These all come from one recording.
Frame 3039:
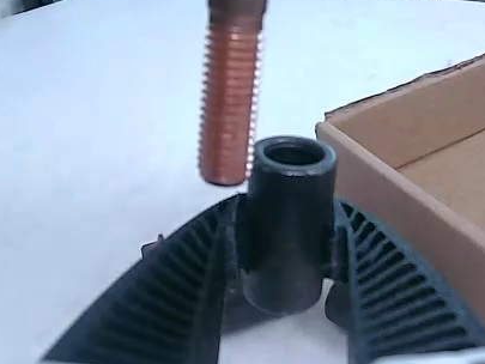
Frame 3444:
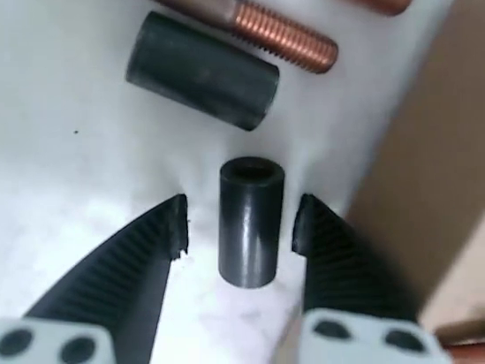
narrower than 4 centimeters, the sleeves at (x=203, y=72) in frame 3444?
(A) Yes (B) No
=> A
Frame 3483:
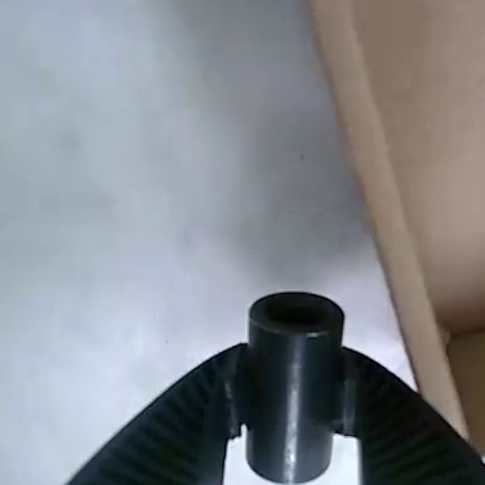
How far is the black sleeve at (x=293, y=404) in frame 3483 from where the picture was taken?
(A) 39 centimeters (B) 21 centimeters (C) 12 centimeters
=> C
